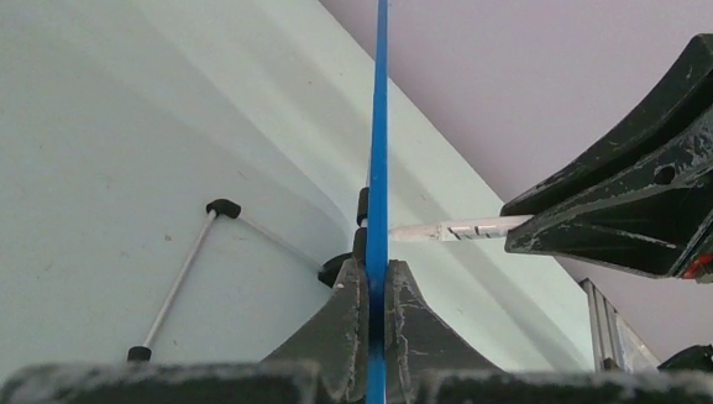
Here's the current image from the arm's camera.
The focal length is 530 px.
Is the spot at pixel (24, 197) nearer than 60 centimeters to the camera or not? Format: JSON
=> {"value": true}
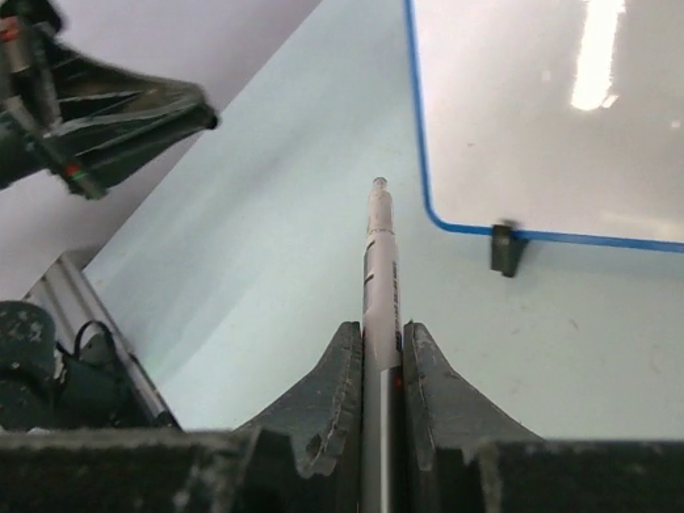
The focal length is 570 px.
Is the spot at pixel (306, 399) nearer than 6 centimeters to the camera or not? Format: JSON
=> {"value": false}
